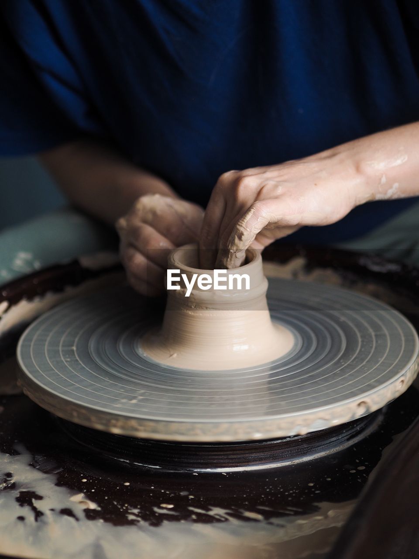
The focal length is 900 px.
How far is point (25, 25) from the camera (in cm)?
87.8
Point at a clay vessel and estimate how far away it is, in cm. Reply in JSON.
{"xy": [217, 320], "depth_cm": 66.3}
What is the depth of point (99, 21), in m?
0.866
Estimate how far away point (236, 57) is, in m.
0.829
